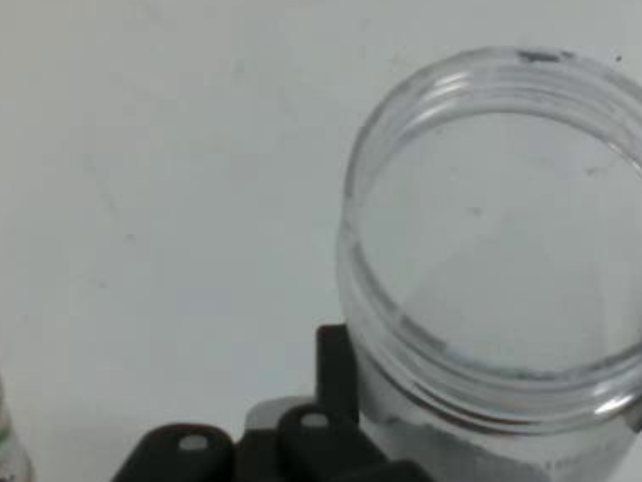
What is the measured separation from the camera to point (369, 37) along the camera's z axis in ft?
1.877

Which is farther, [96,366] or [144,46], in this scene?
[144,46]

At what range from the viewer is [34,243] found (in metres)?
0.486

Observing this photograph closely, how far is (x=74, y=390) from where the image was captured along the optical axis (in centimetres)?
44.1

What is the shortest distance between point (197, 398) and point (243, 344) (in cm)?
3.3

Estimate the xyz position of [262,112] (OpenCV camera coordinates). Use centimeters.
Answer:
(-3.1, -6.8, 53.8)

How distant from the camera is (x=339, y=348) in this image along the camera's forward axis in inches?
7.17

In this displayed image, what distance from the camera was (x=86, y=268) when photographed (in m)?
0.479

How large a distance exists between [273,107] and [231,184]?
0.185ft

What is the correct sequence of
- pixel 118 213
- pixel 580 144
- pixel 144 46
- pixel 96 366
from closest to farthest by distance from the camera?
pixel 580 144 → pixel 96 366 → pixel 118 213 → pixel 144 46

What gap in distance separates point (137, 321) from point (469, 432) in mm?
316

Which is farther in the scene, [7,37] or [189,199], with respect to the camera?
[7,37]

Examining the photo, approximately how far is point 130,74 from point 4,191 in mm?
96

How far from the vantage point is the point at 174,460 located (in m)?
0.138

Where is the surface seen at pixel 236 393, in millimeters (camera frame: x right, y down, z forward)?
(-37, 66, 442)

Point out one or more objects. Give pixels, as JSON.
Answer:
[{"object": "tall clear plastic jar", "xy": [526, 236]}]

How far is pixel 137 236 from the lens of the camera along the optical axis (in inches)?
19.30

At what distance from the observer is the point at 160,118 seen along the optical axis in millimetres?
535
